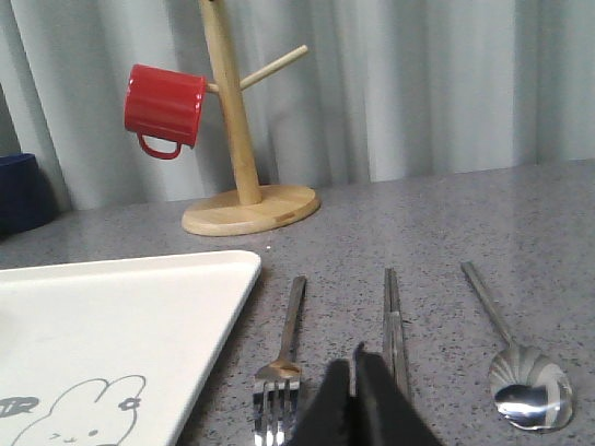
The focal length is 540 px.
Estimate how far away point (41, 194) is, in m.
0.643
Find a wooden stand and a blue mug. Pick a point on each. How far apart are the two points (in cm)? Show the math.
Wooden stand: pixel (252, 208), depth ≈ 57.5 cm
Blue mug: pixel (27, 199), depth ≈ 62.6 cm
Offset across the image ≈ 26.7 cm
Depth offset = 62.6 - 57.5 = 5.1 cm
Straight-line distance = √(offset across the image² + depth offset²) = √(26.7² + 5.1²) = 27.2 cm
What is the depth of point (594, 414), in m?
0.245
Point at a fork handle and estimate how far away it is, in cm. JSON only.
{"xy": [300, 281], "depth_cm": 41.0}
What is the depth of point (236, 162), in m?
0.573
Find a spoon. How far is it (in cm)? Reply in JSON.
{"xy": [531, 388], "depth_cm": 25.6}
